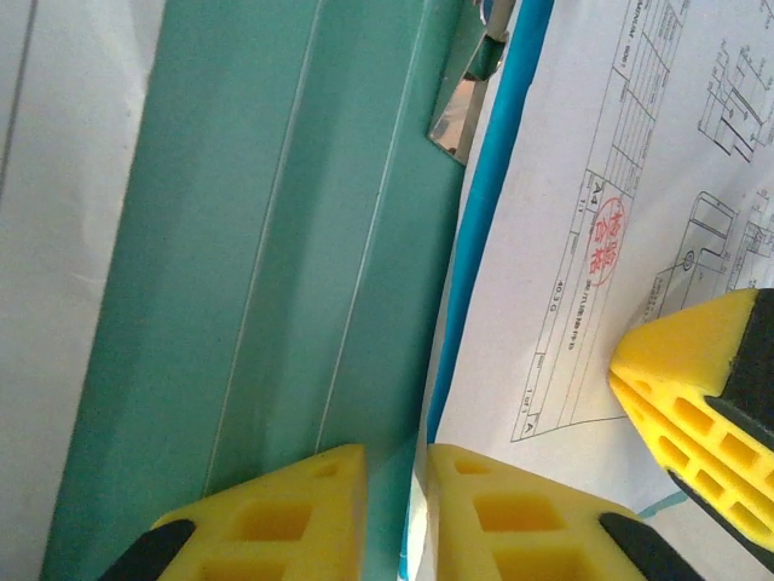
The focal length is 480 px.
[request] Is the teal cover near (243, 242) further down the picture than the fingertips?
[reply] Nope.
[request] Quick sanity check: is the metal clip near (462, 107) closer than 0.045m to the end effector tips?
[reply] nope
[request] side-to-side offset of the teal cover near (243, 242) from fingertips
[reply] For the teal cover near (243, 242): 0.9in left.
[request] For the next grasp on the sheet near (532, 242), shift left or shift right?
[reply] right
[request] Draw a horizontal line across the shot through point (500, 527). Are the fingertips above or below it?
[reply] In the shot, the fingertips are above point (500, 527).
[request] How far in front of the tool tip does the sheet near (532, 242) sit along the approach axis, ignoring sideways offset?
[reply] 1.4in ahead.
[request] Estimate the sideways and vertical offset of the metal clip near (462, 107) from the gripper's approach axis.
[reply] Move the gripper 0.5in right and 2.5in up.
